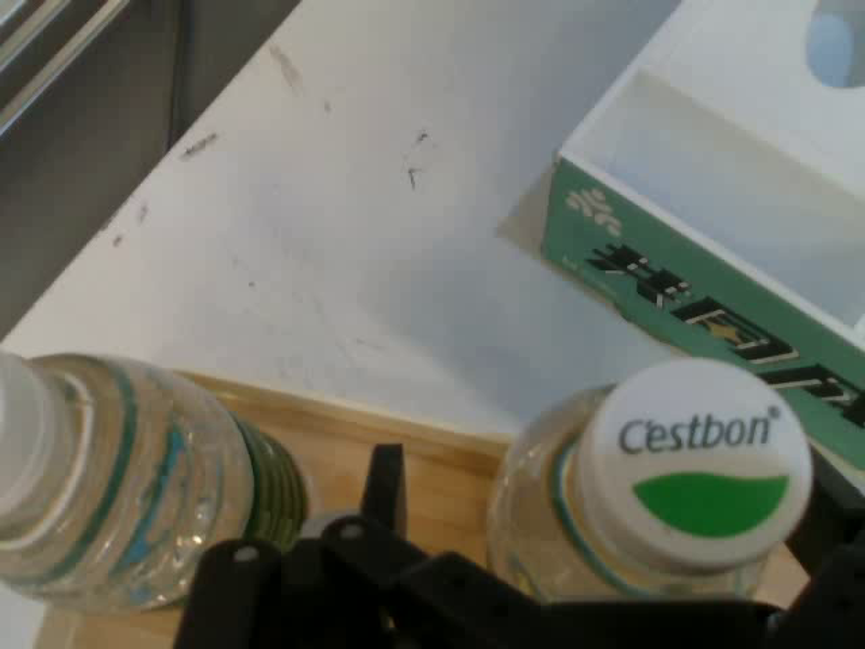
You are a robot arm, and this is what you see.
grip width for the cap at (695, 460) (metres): 0.033
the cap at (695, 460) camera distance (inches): 4.7
